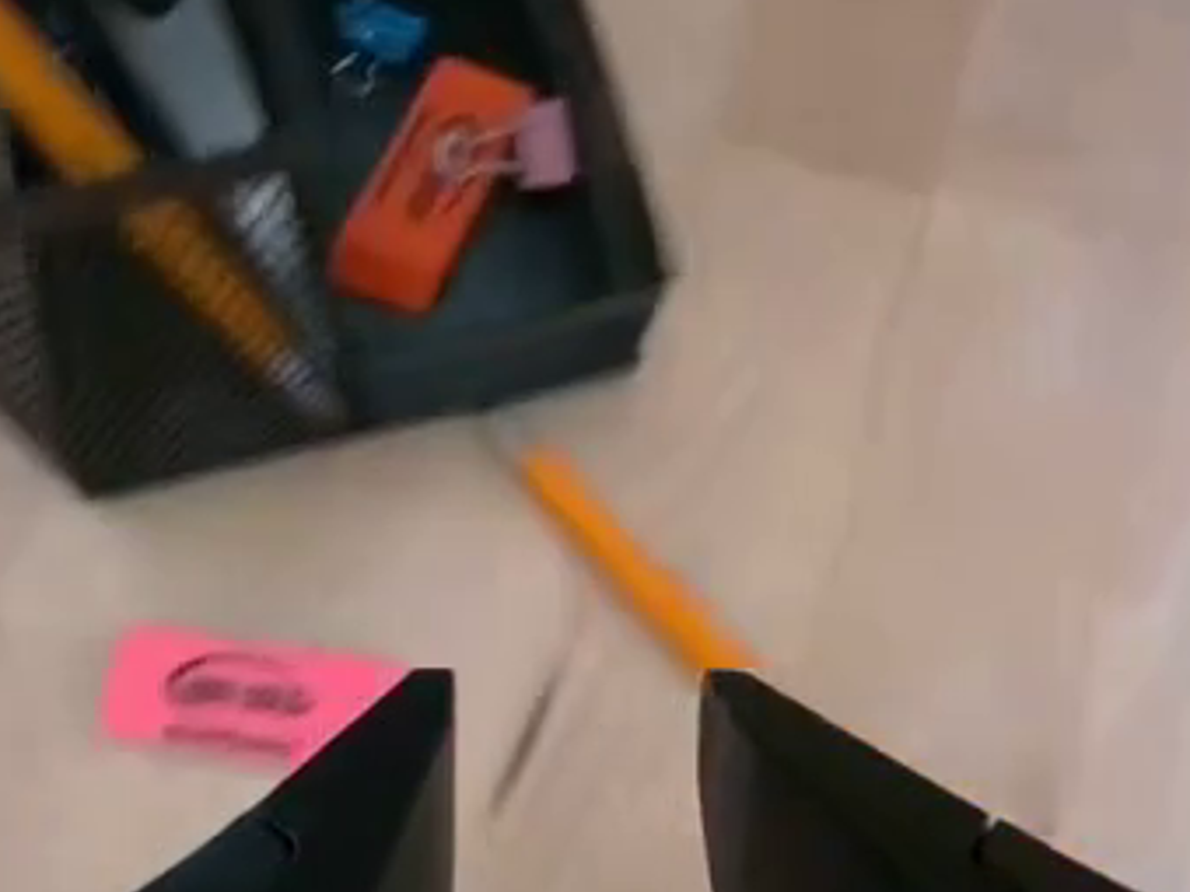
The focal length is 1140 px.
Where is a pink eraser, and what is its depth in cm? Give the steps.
Pixel: (246, 697)
Edges: (242, 755), (261, 641)
Size in the image = √((261 - 242)² + (755 - 641)²) = 116 px
Real size ≈ 2.0 cm
Depth = focal length × real size / size in the image = 1140 × 2.0 / 116 = 19.7 cm
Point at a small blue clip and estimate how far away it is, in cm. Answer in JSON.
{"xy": [376, 40], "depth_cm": 22.7}
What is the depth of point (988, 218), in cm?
22.5
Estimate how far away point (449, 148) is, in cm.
21.5
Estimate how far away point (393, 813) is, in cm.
7.4
